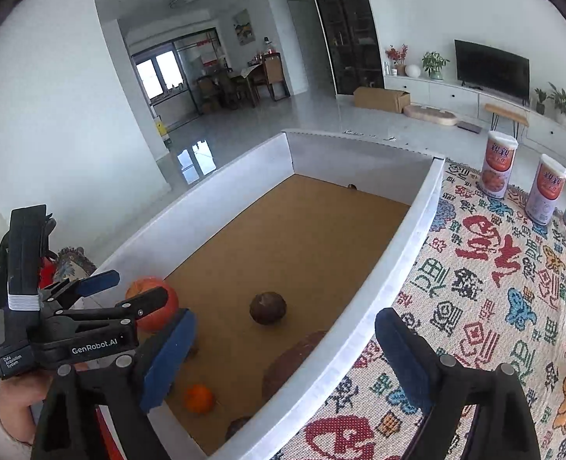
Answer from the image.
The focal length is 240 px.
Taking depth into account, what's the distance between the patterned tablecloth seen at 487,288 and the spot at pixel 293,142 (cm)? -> Roughly 40.7 cm.
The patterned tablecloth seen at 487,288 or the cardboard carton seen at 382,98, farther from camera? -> The cardboard carton is the farther one.
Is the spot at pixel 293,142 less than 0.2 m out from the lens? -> no
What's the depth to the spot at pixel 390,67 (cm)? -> Somewhere near 221.0 cm.
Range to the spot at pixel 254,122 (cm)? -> Depth: 301.4 cm.
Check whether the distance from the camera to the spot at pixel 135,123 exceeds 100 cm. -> yes
